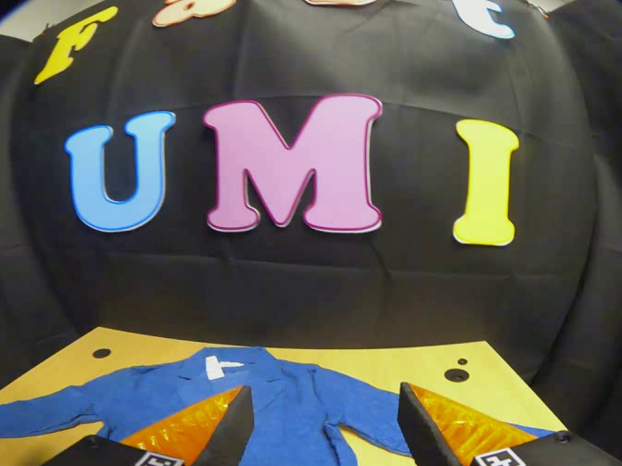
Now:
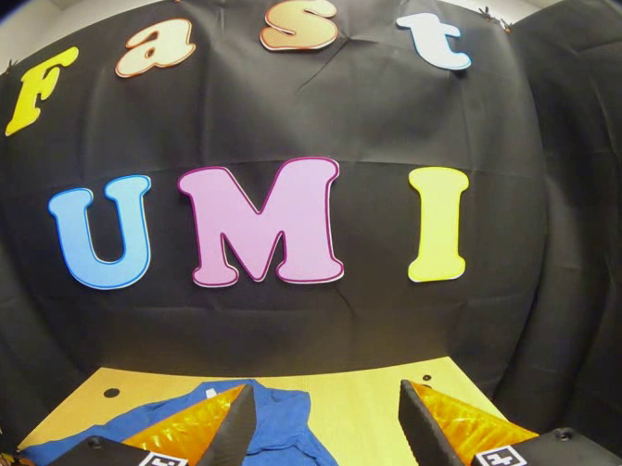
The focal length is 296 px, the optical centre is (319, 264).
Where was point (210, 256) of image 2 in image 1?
[230, 195]
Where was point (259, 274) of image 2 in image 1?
[282, 218]
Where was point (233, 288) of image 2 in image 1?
[251, 234]
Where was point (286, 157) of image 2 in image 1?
[324, 93]
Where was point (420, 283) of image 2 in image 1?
[465, 245]
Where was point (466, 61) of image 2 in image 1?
[510, 32]
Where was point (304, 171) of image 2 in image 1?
[343, 107]
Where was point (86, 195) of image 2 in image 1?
[106, 131]
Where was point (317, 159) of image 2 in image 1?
[358, 96]
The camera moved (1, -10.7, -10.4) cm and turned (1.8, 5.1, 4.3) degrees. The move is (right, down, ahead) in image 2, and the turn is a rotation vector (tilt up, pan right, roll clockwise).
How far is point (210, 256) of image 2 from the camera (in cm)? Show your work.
Same point in image 1: (230, 195)
Lens distortion: too large to triangulate
Depth by eye ≈ 67.8 cm
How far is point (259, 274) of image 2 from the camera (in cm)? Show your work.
Same point in image 1: (282, 218)
Lens distortion: too large to triangulate
Depth by eye ≈ 70.3 cm
